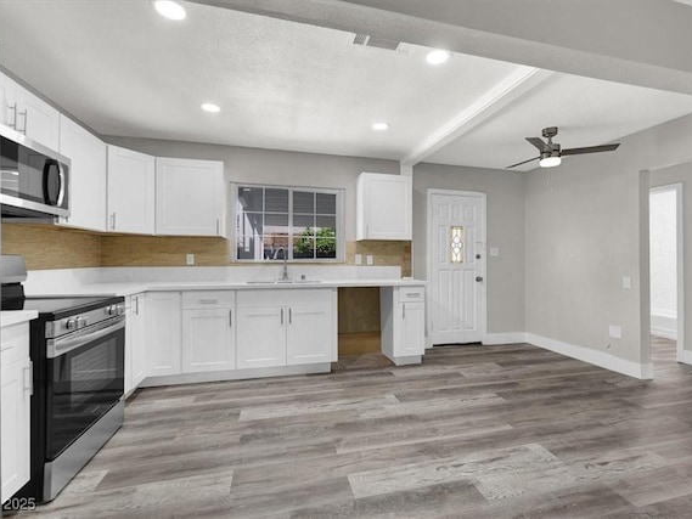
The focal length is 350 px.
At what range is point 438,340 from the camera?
472 cm

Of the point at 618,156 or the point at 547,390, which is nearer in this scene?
the point at 547,390

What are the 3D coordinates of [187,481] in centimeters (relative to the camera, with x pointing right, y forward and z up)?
(-84, 188, -119)

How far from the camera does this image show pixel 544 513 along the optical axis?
5.20 ft

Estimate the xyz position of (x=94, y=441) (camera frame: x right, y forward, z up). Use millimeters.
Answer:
(-1509, 2134, -1095)

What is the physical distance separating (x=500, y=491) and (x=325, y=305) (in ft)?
7.33

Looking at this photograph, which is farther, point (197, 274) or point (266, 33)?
point (197, 274)

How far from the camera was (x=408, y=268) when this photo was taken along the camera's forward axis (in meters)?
4.52

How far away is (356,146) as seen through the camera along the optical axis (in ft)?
13.1

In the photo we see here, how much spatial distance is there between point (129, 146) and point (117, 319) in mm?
2264

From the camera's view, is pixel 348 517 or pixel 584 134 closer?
pixel 348 517

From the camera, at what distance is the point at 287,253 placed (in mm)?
4215

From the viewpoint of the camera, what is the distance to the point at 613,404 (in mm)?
2786

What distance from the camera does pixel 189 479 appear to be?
75.0 inches

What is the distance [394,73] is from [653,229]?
5.79 m

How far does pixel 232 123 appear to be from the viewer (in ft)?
11.1

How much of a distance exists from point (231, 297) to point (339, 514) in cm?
222

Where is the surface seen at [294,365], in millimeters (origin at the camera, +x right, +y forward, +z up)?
(-516, 3549, -1075)

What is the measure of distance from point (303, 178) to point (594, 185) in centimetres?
342

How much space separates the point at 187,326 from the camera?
3.29m

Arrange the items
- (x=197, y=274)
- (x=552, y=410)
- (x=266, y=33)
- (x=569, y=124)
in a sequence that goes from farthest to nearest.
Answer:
1. (x=197, y=274)
2. (x=569, y=124)
3. (x=552, y=410)
4. (x=266, y=33)

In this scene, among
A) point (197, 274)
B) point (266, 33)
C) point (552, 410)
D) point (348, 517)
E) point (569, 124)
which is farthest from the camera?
point (197, 274)

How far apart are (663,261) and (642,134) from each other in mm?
3325
